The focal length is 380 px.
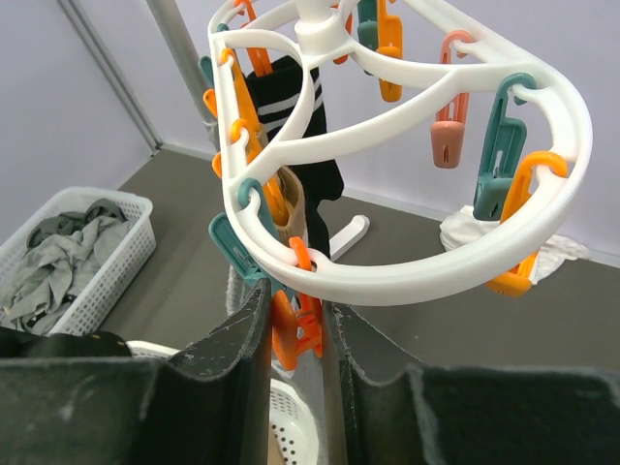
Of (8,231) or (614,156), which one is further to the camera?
(8,231)

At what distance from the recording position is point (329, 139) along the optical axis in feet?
0.474

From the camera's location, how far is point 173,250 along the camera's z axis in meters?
0.766

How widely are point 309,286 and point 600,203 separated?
2.001ft

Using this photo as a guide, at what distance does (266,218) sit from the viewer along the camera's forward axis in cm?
14.4

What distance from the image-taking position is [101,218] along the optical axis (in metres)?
0.745

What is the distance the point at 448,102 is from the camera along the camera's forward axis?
144 millimetres

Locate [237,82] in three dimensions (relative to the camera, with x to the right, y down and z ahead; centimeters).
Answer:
(-4.2, -9.0, 22.2)

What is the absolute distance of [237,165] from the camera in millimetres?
157

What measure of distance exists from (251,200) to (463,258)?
0.079 metres

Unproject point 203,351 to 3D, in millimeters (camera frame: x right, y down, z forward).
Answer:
(-22, 24, 80)

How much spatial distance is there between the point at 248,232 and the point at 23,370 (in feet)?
0.320

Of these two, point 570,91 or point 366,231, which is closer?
point 570,91

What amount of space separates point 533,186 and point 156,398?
121 millimetres

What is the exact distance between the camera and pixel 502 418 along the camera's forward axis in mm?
31

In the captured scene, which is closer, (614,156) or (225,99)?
(225,99)

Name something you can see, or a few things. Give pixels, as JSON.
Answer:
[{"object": "hanger", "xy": [436, 276]}, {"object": "orange peg", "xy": [295, 334]}]

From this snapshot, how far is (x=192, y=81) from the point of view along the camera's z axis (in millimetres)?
329
